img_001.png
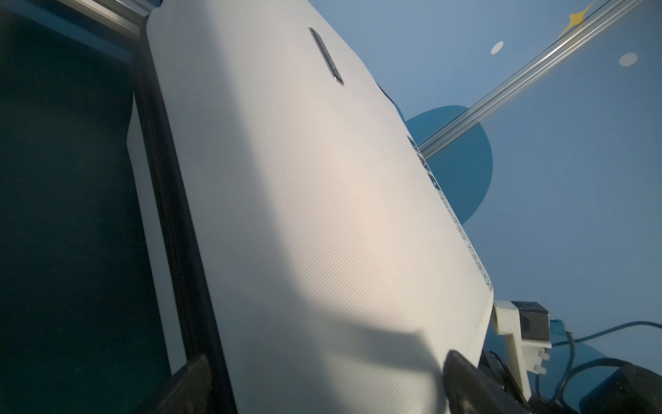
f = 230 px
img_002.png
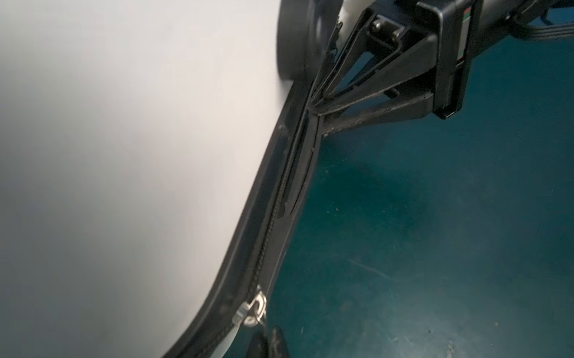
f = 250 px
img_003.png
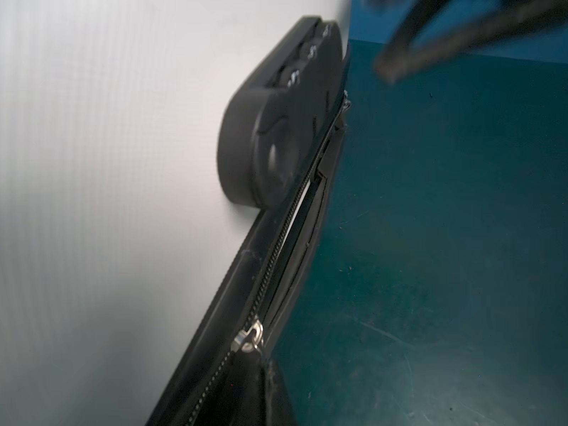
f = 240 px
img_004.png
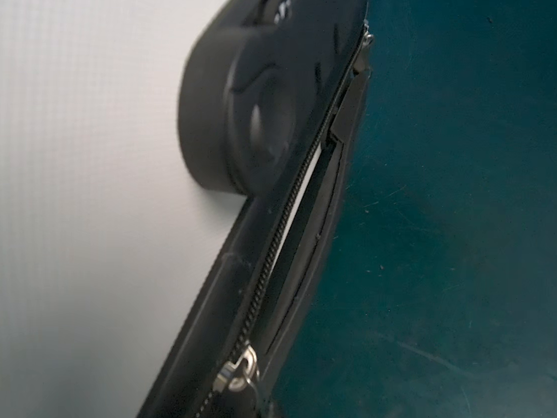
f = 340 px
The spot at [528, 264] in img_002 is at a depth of 8.4 inches.
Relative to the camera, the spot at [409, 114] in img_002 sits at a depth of 7.0 inches.
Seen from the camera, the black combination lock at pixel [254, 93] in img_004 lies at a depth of 2.5 inches.
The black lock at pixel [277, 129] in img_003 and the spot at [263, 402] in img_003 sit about 2.6 inches from each other.
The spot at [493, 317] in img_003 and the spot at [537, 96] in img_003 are 12.1 inches apart.
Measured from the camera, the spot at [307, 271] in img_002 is 7.7 inches away.
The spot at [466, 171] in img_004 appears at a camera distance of 9.7 inches.
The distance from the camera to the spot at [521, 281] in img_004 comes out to 7.9 inches.
